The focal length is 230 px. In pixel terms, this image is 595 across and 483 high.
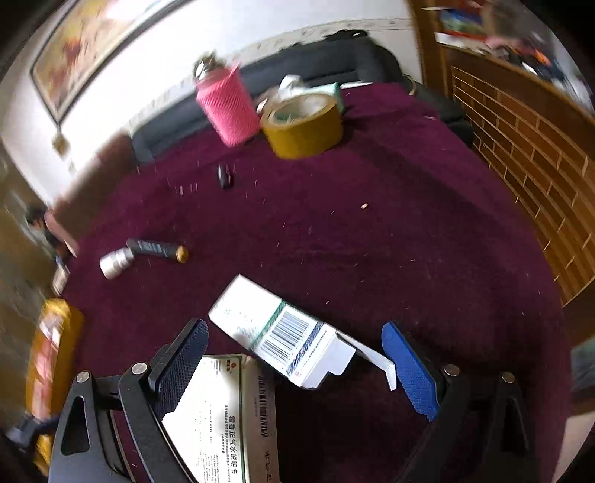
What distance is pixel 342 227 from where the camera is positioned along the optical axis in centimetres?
19.5

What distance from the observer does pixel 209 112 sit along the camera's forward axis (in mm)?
326

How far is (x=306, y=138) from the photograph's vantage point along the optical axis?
0.252 metres

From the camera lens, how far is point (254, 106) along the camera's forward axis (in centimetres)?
33.9

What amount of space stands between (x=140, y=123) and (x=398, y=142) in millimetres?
1931

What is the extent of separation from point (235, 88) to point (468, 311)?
41.2 cm

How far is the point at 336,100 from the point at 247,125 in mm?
173

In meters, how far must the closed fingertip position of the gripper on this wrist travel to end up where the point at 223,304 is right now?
0.051

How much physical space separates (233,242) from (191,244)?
0.064 meters

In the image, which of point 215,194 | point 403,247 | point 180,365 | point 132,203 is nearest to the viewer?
point 180,365

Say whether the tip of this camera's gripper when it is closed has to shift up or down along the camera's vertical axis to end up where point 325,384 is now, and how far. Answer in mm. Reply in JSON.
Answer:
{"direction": "down", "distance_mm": 43}

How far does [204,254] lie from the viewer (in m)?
0.234

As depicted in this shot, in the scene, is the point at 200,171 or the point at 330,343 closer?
the point at 330,343

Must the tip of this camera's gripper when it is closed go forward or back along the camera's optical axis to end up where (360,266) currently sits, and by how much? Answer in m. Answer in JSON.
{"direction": "forward", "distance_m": 0.038}

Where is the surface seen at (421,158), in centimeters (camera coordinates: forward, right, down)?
(20.4, 13.8, -10.7)

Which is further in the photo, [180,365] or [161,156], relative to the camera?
[161,156]

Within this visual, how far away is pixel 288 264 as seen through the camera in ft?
0.627

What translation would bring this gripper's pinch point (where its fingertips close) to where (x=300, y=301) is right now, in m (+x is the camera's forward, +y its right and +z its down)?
(0.039, 0.004, -0.003)

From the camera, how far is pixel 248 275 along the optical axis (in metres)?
0.199

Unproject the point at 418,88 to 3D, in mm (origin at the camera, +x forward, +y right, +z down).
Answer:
(778, 617, -834)

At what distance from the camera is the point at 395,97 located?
306 millimetres

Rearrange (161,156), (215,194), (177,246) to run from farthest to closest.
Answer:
1. (161,156)
2. (215,194)
3. (177,246)

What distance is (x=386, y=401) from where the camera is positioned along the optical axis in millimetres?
109

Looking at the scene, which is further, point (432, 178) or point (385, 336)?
point (432, 178)

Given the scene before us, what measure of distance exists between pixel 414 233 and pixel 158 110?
191.5cm

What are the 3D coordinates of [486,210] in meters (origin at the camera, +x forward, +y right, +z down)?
(0.145, 0.170, -0.041)

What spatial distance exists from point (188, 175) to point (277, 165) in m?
0.198
